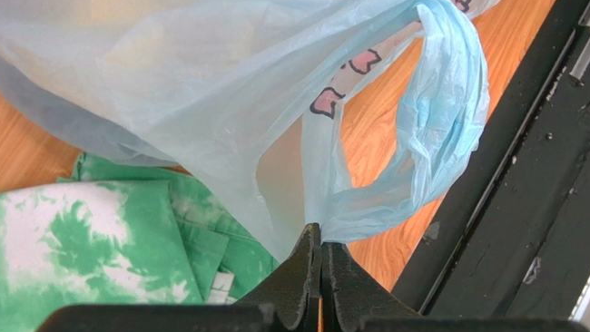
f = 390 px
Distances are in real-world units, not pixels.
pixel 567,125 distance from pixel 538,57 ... 0.07 metres.
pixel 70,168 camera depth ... 0.34 metres.
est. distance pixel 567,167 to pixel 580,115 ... 0.05 metres.
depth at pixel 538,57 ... 0.37 metres.
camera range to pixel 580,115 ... 0.36 metres.
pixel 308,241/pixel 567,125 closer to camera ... Pixel 308,241.
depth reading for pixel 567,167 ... 0.35 metres.
